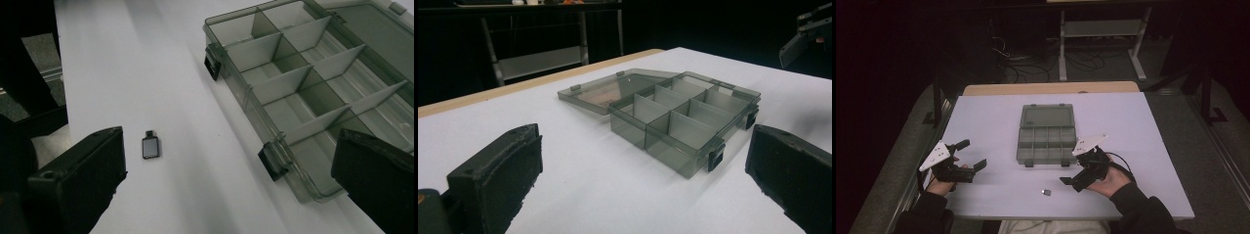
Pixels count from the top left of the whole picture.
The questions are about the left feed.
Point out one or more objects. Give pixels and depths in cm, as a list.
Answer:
- box [242, 92]: 18.8 cm

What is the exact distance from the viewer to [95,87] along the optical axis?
0.232m

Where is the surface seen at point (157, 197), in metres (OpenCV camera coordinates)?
(-0.041, 0.067, 0.175)

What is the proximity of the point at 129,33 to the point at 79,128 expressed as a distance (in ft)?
0.458

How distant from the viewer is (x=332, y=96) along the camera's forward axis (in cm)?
17.9

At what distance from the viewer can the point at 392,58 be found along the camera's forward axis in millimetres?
248

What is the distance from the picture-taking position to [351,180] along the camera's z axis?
7.4cm

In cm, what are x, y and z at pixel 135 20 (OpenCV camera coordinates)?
(-9.7, -13.1, 28.8)

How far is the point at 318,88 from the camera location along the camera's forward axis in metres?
0.193

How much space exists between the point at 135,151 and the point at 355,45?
241 millimetres

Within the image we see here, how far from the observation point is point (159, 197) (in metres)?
0.175

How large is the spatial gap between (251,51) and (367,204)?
0.177 metres

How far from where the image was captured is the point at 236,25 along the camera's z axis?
24.2cm

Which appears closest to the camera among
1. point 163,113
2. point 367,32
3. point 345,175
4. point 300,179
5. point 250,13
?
point 345,175

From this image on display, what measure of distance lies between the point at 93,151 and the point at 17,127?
0.291 metres

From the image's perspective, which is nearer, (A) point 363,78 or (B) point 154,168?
(B) point 154,168

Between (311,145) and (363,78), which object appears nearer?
(311,145)

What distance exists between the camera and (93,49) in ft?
0.857
